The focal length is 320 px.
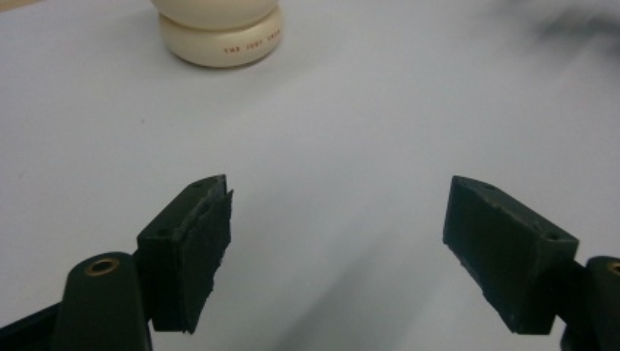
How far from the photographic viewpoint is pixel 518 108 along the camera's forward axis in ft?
0.83

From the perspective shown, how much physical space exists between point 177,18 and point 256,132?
3.90 inches

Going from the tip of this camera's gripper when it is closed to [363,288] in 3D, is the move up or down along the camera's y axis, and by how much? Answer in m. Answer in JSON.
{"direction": "down", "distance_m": 0.051}

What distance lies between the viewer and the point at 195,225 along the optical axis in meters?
0.07

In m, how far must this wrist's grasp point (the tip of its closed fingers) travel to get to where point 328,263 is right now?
0.07

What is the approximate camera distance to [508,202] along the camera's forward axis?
0.08 m

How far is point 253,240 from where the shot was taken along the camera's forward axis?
0.572 feet

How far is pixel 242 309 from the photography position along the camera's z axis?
15.3 cm

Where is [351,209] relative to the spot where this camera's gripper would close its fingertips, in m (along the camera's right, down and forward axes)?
(0.015, 0.013, 0.076)

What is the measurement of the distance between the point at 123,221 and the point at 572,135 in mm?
316

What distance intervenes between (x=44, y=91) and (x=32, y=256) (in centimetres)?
13.8

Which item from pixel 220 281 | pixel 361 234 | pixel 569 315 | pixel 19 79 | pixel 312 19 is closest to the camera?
pixel 569 315

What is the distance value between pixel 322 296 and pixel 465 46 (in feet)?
0.90

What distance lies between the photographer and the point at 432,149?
22.2 centimetres

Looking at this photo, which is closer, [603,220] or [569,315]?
[569,315]

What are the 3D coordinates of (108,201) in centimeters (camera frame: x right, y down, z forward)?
(-11.7, 1.5, 18.3)

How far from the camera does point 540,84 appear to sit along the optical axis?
0.28m

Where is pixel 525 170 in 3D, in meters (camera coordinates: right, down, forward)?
(0.148, -0.004, 0.217)

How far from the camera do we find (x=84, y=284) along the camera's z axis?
0.06 m

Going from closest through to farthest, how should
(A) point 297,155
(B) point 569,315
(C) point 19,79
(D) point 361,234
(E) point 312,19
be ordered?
(B) point 569,315, (D) point 361,234, (A) point 297,155, (C) point 19,79, (E) point 312,19

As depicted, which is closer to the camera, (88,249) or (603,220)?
(88,249)

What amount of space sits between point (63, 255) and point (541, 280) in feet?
0.66

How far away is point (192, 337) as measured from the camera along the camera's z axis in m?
0.14

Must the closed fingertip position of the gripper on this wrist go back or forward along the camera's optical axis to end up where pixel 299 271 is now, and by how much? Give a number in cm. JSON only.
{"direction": "forward", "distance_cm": 5.2}

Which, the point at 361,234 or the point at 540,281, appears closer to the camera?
the point at 540,281

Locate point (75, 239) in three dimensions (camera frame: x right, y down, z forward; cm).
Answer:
(-12.5, 3.4, 16.8)

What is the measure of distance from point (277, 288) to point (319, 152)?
0.09 metres
